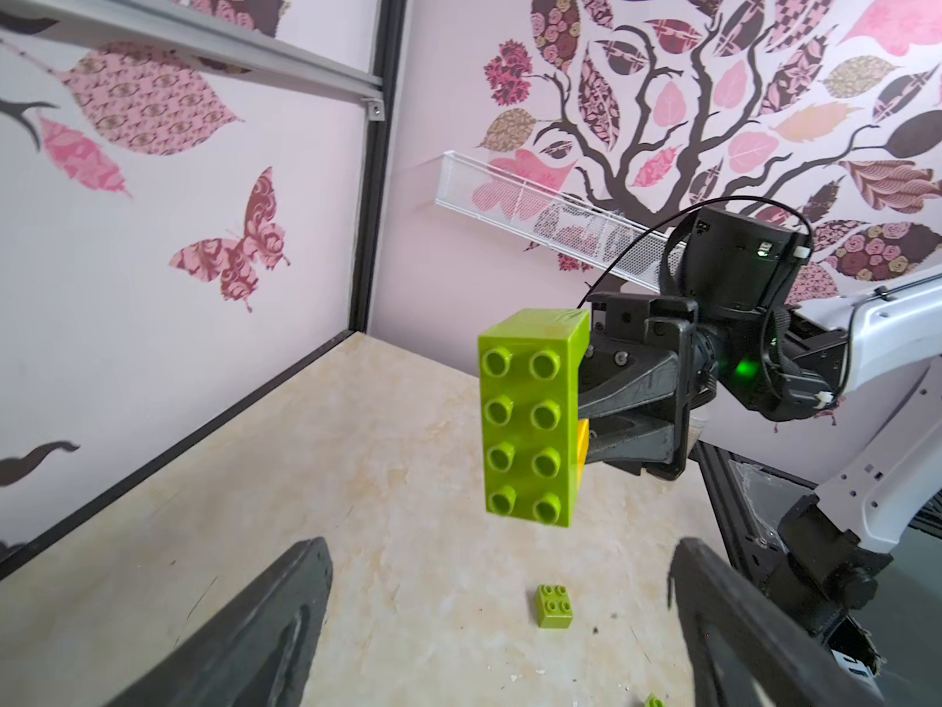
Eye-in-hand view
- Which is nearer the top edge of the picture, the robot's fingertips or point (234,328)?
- Point (234,328)
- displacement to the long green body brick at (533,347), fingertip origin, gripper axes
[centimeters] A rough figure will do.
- Right 1 cm, then up 3 cm, then forward 5 cm
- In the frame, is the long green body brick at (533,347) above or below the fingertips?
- Above
